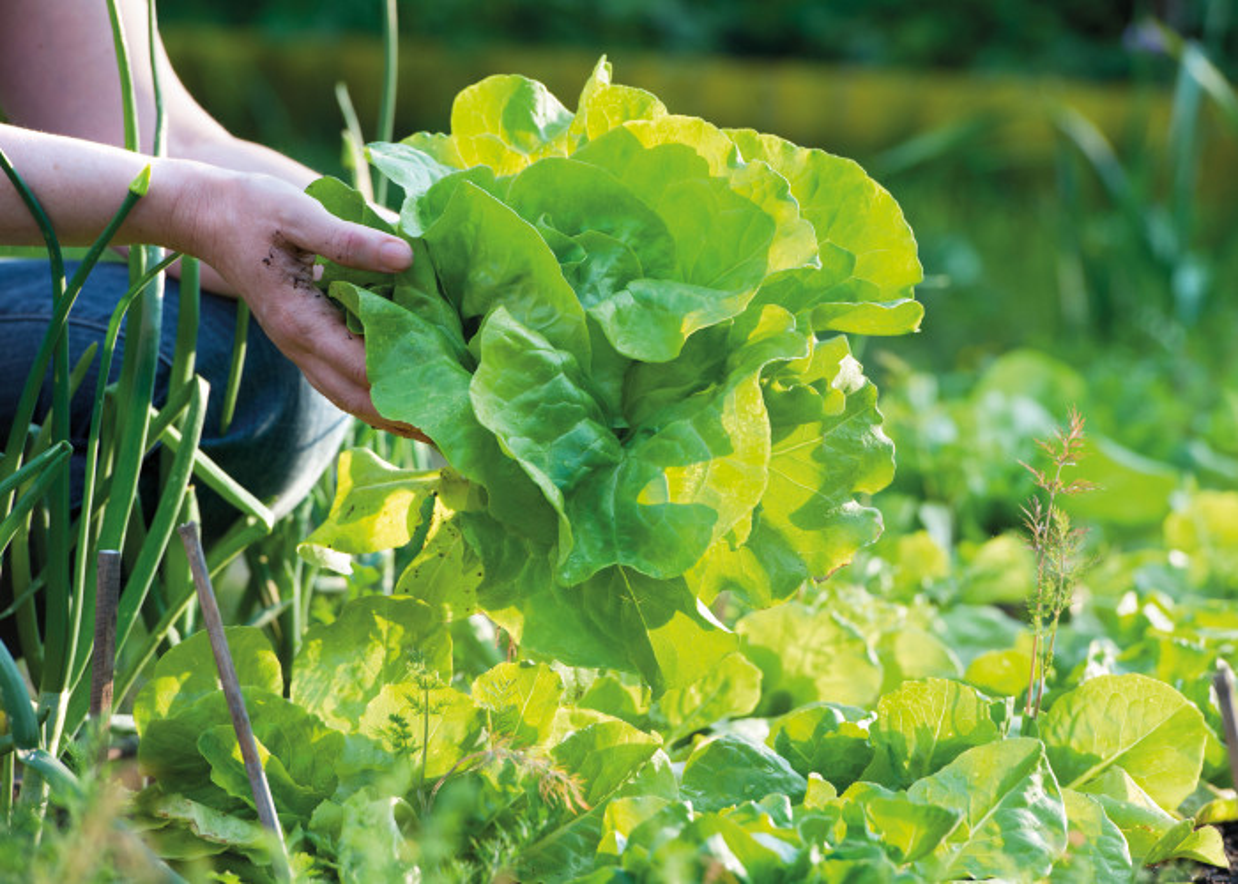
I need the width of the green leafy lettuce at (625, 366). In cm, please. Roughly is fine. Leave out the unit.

29

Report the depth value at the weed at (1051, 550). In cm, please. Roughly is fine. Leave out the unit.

112

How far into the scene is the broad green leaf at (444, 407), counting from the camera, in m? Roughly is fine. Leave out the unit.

1.01

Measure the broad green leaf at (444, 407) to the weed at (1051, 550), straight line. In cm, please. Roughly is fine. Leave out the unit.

35

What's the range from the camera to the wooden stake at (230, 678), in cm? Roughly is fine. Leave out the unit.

99

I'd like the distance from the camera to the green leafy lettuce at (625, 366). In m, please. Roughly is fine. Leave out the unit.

1.06

